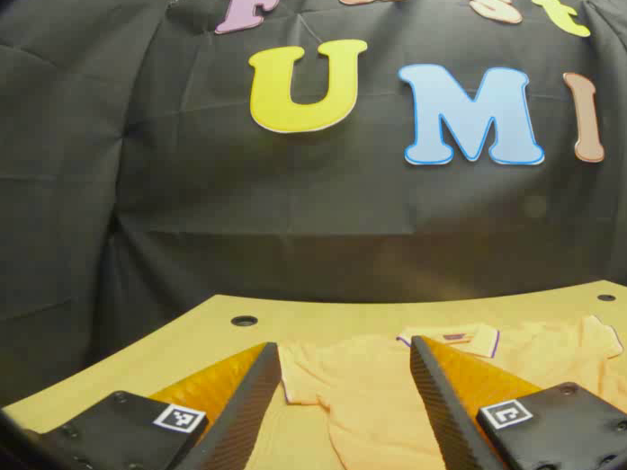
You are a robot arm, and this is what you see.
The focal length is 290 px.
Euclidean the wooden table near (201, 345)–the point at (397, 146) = 27.7 in.
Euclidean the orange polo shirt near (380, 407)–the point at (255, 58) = 41.9 in.
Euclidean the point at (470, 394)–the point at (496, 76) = 37.2 in.
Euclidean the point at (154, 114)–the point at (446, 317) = 45.9 in.
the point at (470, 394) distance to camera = 3.1 in.
